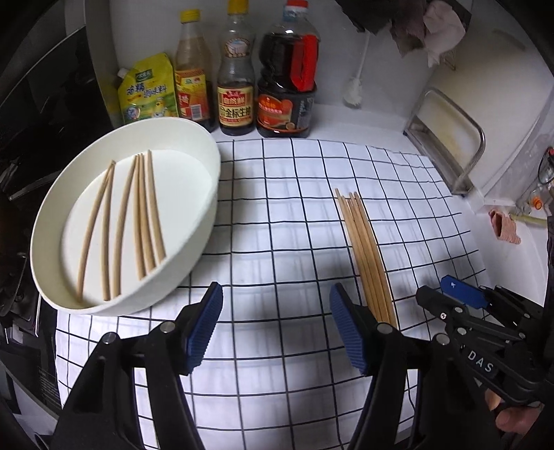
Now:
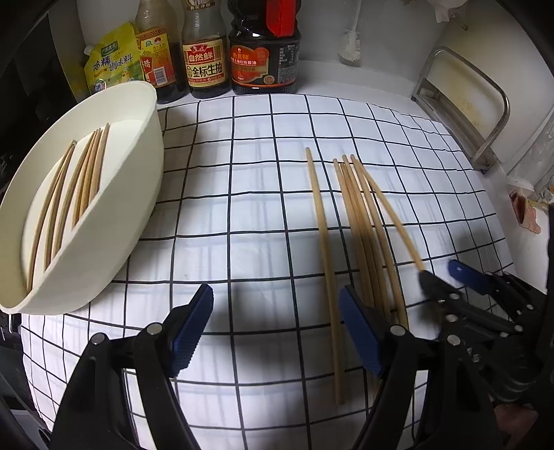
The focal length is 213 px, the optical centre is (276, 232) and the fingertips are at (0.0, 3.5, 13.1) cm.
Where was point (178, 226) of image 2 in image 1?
[232, 245]
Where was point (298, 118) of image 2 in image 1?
[314, 161]
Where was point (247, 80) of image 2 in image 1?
[271, 125]
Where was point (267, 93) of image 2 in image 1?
[288, 137]
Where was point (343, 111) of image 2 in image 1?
[348, 155]
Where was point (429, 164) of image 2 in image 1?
[414, 195]
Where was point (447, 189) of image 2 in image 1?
[428, 214]
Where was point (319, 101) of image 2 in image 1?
[329, 146]
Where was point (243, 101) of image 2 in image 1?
[270, 144]
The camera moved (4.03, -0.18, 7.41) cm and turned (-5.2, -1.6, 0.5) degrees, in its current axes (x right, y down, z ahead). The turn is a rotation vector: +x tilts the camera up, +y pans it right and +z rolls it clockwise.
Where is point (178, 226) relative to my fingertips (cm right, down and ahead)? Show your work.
Same point in image 1: (232, 245)
Lens distortion: too large to triangulate
Depth ≈ 17.0 cm
Right of the camera ≈ -8.5 cm
Down from the camera ≈ -0.5 cm
From the fingertips = (right, down, depth) - fingertips = (-8.5, -0.5, 17.0) - (0.0, 3.5, 13.1) = (-8.5, -4.0, 3.9) cm
Between the fingers? no
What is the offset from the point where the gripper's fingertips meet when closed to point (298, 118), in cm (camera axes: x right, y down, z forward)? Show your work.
Same point in image 1: (314, 161)
Lens distortion: large, but it has little effect on this depth
Without the rotation = (314, 161) rotated by (5.2, 1.6, -0.5) degrees = (321, 138)
Parallax in x = 321 - 298 = 23 px
Pixels from centre = 321 - 276 = 45 px
Depth = (focal length * move right - pixels from centre * move ahead) / parallax = (213 * 4.03 - 45 * 7.41) / 23 = (858.39 - 333.45) / 23 = 524.94 / 23 = 22.8 cm
Right of the camera ≈ 2.7 cm
Down from the camera ≈ -13.7 cm
From the fingertips = (right, down, depth) - fingertips = (2.7, -13.7, 22.8) - (0.0, 3.5, 13.1) = (2.7, -17.2, 9.7) cm
Between the fingers? no
